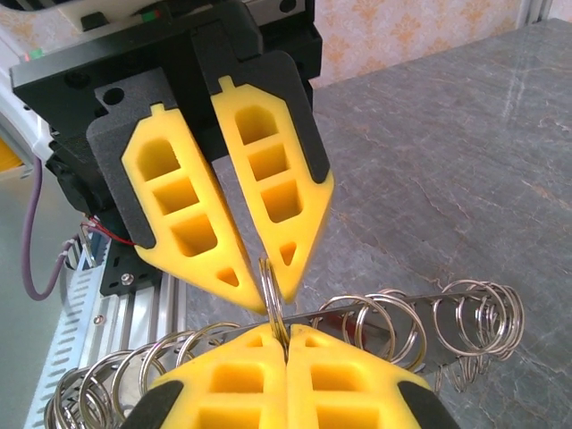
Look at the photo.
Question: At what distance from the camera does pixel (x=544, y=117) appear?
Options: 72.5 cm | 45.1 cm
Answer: 45.1 cm

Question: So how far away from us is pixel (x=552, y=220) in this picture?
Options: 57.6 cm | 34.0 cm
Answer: 34.0 cm

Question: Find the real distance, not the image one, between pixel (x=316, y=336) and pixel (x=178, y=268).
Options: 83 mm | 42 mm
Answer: 42 mm

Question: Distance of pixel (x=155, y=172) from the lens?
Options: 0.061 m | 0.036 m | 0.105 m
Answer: 0.105 m

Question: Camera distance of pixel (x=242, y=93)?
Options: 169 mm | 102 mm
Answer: 102 mm

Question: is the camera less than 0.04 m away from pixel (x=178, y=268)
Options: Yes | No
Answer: No

